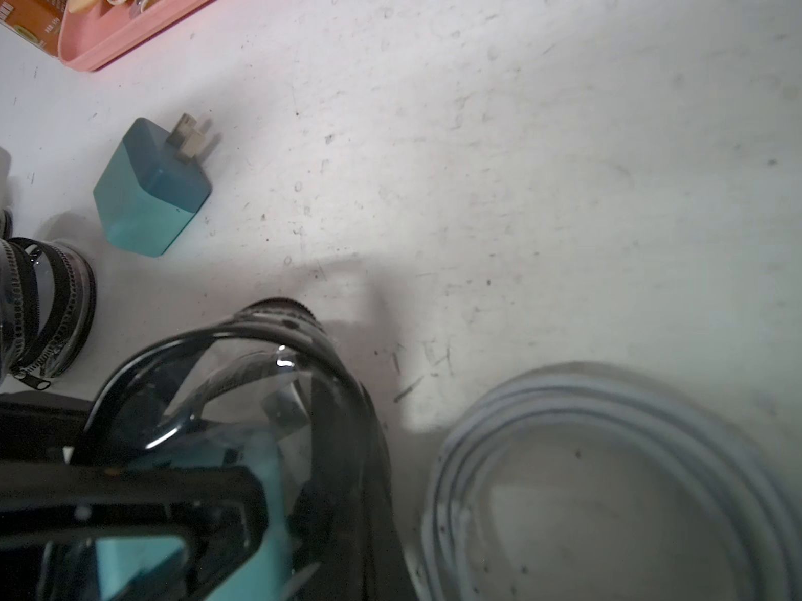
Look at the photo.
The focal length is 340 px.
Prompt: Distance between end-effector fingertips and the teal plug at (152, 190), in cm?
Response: 14.1 cm

